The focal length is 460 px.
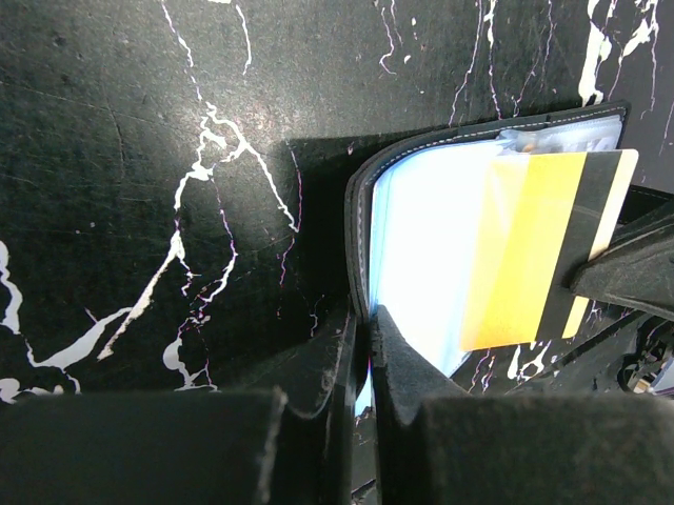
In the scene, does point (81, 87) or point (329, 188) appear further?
point (329, 188)

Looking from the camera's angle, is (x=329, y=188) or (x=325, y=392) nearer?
(x=325, y=392)

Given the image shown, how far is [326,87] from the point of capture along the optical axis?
11.5 centimetres

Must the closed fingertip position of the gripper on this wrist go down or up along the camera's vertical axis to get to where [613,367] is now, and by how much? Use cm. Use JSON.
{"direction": "down", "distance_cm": 7.8}

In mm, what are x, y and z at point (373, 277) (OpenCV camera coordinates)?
(11, 7, 130)

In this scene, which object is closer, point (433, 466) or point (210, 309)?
point (433, 466)

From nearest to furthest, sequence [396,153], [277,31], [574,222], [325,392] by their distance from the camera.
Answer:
[325,392] < [277,31] < [396,153] < [574,222]

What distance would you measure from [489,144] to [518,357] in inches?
5.98

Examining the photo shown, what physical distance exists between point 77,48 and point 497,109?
122 mm

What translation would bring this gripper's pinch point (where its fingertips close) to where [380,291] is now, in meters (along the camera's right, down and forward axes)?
(0.005, -0.007, -0.010)

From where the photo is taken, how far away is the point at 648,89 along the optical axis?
0.20m

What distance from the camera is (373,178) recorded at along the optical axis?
0.378 ft

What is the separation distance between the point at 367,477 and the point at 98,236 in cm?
16.6

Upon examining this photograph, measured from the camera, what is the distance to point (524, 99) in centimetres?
15.7

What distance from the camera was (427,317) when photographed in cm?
16.0

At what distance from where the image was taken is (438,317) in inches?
6.43

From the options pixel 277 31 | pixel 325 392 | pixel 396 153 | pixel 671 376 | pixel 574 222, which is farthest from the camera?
pixel 671 376

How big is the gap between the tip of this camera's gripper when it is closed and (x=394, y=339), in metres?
0.04

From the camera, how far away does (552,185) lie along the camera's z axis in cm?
14.8

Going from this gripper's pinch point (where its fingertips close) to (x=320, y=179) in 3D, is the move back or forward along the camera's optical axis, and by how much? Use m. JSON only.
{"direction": "back", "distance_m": 0.023}

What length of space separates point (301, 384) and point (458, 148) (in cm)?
8.7

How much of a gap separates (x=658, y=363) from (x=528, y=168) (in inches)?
13.94

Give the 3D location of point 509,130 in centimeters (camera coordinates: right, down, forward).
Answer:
(5.7, -4.0, 14.8)

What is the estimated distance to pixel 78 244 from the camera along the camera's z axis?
10.0 centimetres

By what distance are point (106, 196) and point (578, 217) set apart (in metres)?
0.14

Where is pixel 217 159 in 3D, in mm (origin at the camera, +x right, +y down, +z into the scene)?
(-28, -22, 108)

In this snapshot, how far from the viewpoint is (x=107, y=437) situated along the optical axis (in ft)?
0.11
